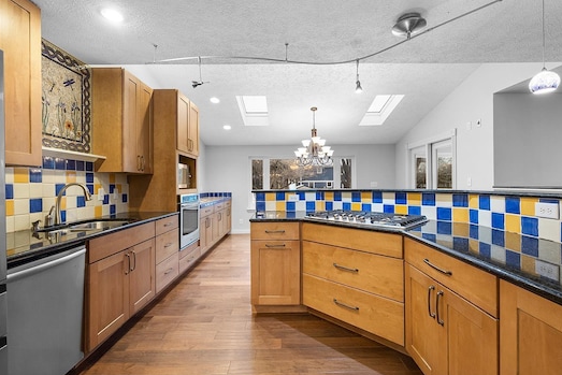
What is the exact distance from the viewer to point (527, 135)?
359cm

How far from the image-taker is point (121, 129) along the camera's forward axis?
2.69 m

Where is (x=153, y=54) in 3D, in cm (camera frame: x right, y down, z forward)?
(-107, -112, 238)

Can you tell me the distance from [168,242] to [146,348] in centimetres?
114

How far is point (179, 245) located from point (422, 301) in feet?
8.47

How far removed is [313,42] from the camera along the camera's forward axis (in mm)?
2211

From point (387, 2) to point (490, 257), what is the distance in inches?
61.0

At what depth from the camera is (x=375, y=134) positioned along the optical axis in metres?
6.45

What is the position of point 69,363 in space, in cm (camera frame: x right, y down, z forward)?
(-119, 99, 160)

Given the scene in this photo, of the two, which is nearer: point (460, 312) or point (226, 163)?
point (460, 312)

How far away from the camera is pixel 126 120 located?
2742 mm

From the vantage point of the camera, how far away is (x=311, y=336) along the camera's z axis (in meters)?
2.10

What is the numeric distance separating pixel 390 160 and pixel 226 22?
5.95m

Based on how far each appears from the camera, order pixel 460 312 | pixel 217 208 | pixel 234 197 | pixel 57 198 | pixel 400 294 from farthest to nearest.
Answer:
1. pixel 234 197
2. pixel 217 208
3. pixel 57 198
4. pixel 400 294
5. pixel 460 312

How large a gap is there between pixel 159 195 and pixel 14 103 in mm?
1773

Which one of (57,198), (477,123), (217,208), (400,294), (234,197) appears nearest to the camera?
(400,294)

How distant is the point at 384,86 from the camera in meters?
4.60

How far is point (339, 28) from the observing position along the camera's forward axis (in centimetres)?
201

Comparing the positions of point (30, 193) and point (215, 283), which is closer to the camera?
point (30, 193)

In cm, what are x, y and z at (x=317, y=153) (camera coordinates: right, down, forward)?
(63, -59, 483)

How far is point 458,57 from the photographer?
8.22 feet

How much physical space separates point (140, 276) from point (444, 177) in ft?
16.6

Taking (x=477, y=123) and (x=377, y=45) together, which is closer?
(x=377, y=45)
